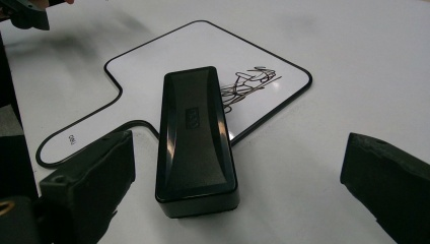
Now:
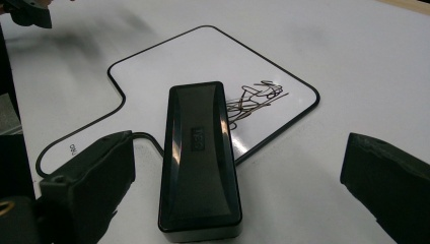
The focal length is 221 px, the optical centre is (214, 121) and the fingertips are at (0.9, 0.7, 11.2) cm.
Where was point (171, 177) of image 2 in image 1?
[167, 154]
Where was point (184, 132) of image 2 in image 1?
[179, 113]
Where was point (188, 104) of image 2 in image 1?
[182, 88]
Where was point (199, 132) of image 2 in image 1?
[194, 112]
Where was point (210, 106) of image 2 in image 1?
[204, 88]
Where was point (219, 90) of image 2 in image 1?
[212, 74]
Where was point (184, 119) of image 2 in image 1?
[178, 101]
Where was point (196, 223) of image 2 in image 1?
[192, 192]
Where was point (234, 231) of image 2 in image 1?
[231, 200]
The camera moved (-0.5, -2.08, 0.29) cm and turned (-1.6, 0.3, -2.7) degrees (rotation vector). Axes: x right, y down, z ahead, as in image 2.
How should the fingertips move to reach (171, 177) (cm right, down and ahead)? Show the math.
Match in image 1: (167, 154)
Lens distortion: small
With the camera's turn undone = (167, 154) rotated by (1.6, -0.3, 2.7) degrees = (165, 145)
Shift in y = 145 - 177 = -32 px
Pixels from centre = 145 - 121 = 24 px
Depth = (focal length * move down - pixels from centre * move ahead) / shift = (221 * (-2.08) - 24 * 0.29) / (-32) = (-459.68 - 6.96) / (-32) = -466.64 / (-32) = 14.6 cm
Right of the camera = (x - centre x) * depth / focal length = (171 - 214) * 14.6 / 221 = -2.8 cm
Down from the camera = (y - centre y) * depth / focal length = (177 - 121) * 14.6 / 221 = 3.7 cm
Offset = (right, down, depth) - fingertips = (-2.8, 3.7, 14.6) - (0.9, 0.7, 11.2) = (-3.7, 3.0, 3.4) cm
If I closed now, would that point be between the fingertips? no
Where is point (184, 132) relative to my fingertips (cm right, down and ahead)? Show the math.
Match in image 1: (179, 113)
Lens distortion: small
With the camera's turn undone = (179, 113) rotated by (1.6, -0.3, 2.7) degrees = (178, 105)
Shift in y = 105 - 132 = -27 px
Pixels from centre = 105 - 121 = -16 px
Depth = (focal length * move down - pixels from centre * move ahead) / shift = (221 * (-2.08) - (-16) * 0.29) / (-27) = (-459.68 - (-4.64)) / (-27) = -455.04 / (-27) = 16.9 cm
Right of the camera = (x - centre x) * depth / focal length = (184 - 214) * 16.9 / 221 = -2.3 cm
Down from the camera = (y - centre y) * depth / focal length = (132 - 121) * 16.9 / 221 = 0.8 cm
Offset = (right, down, depth) - fingertips = (-2.3, 0.8, 16.9) - (0.9, 0.7, 11.2) = (-3.2, 0.1, 5.7) cm
If I closed now, would that point be between the fingertips? no
